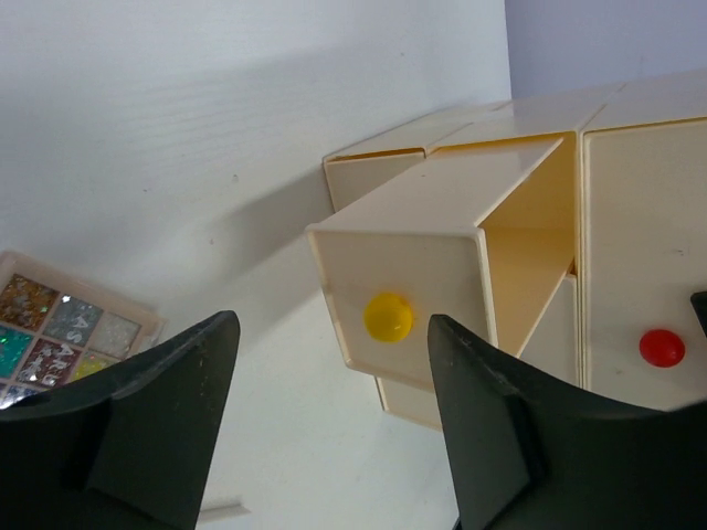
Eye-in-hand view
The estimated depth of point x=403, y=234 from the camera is 15.0 cm.
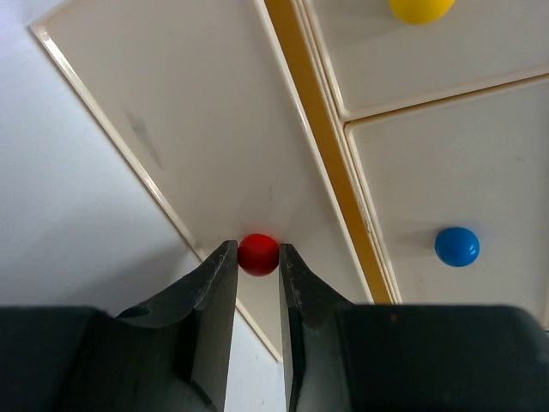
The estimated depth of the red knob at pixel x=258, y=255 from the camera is 15.0 cm.
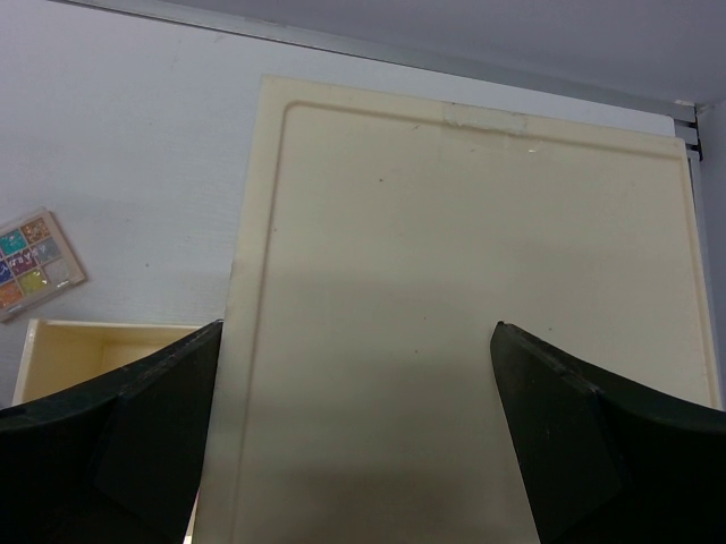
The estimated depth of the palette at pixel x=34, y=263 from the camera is 35.5 cm.
